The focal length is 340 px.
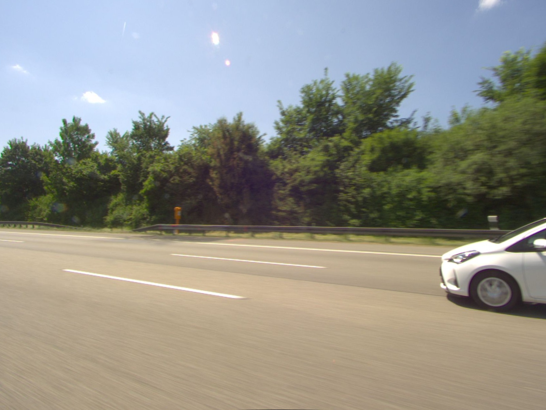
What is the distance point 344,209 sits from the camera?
23.8 metres

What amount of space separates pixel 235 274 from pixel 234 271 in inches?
14.5

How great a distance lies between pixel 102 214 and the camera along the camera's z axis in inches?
1546

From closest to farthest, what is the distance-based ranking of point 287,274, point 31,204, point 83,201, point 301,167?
point 287,274
point 301,167
point 83,201
point 31,204

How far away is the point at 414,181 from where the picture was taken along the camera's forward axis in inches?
824

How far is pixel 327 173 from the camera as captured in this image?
2498 centimetres

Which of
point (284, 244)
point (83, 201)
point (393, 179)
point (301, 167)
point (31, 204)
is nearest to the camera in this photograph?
point (284, 244)

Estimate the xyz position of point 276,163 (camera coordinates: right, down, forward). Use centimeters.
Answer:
(31, -343, 2921)

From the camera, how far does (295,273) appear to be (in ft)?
27.2

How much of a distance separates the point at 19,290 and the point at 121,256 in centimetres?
509

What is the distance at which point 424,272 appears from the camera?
8350 millimetres

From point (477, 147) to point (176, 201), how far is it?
83.4 ft

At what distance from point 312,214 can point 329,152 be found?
517cm

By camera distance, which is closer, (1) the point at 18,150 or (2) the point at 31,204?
(2) the point at 31,204

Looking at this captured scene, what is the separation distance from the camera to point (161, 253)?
12578 mm

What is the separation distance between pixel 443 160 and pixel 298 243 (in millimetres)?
11691

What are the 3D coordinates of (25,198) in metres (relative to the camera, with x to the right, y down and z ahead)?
(-38.03, -0.90, 52.13)

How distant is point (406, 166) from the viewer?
74.6 ft

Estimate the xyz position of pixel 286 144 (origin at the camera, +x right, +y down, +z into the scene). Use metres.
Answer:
(1.29, -5.51, 32.06)

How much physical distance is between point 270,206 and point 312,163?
4.75 m

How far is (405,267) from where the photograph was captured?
29.8 feet

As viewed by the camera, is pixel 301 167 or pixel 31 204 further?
pixel 31 204

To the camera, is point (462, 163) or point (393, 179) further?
point (393, 179)
